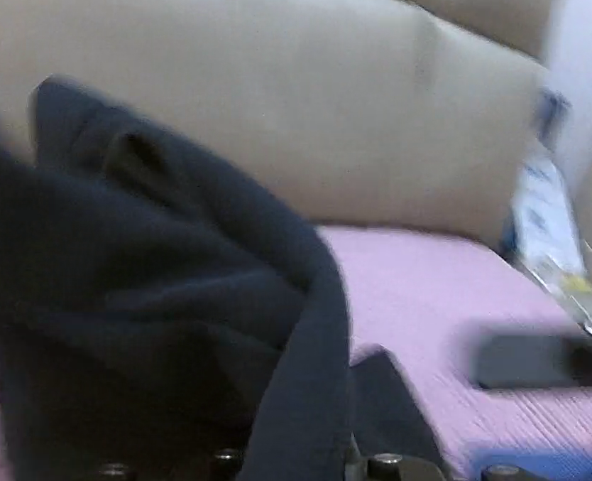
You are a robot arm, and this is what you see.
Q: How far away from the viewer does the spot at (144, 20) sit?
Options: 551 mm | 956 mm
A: 551 mm
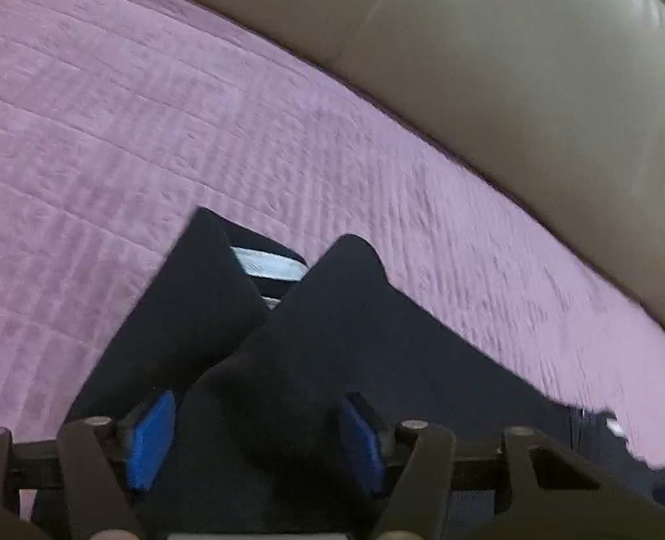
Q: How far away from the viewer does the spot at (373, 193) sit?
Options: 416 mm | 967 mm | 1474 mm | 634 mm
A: 416 mm
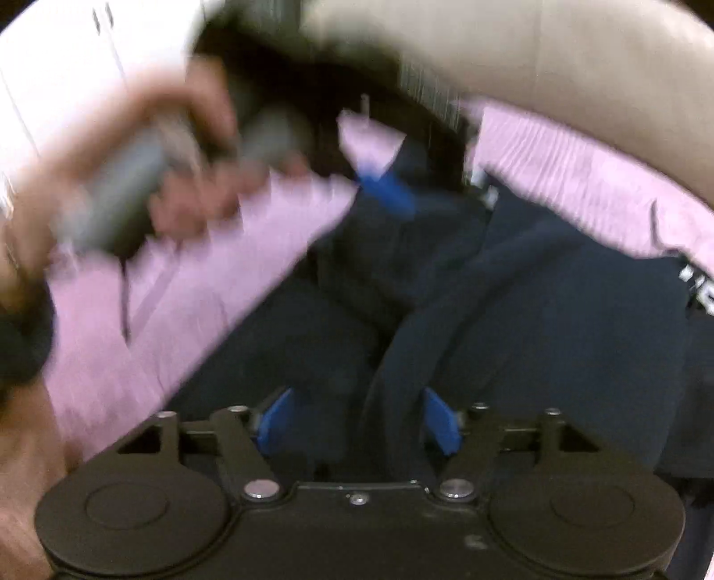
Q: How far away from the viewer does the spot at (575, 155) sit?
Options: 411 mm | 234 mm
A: 411 mm
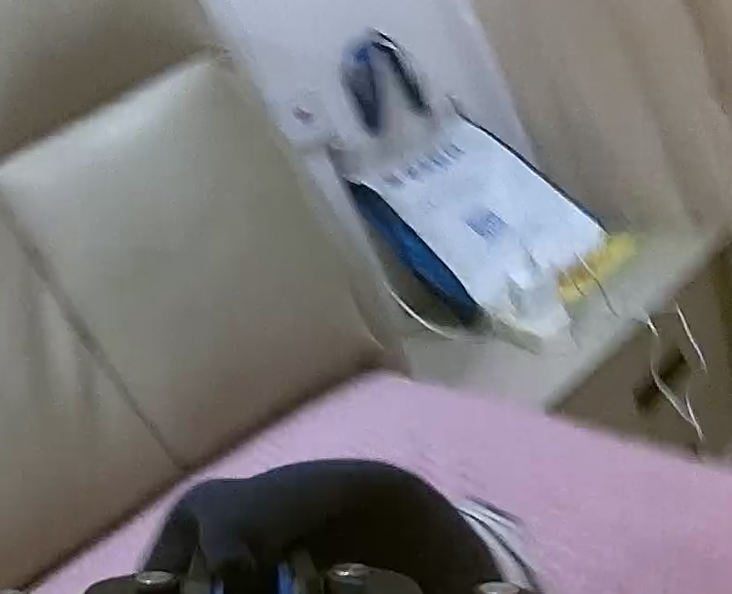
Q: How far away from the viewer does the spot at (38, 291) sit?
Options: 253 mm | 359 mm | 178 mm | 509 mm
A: 509 mm
